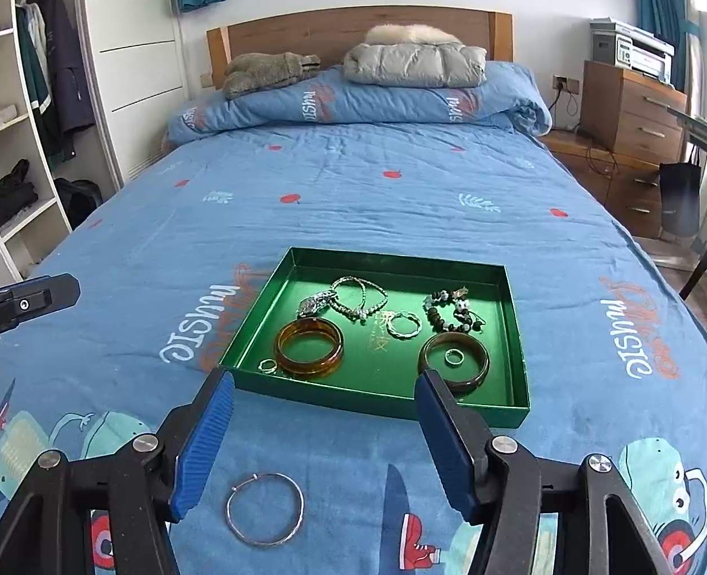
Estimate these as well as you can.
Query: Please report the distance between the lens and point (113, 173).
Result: Around 1249 mm
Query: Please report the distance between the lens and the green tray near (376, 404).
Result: Around 300 mm
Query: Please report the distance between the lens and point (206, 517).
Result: Around 236 mm
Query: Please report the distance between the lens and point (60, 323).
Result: Around 427 mm
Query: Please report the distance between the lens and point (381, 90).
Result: Around 1147 mm
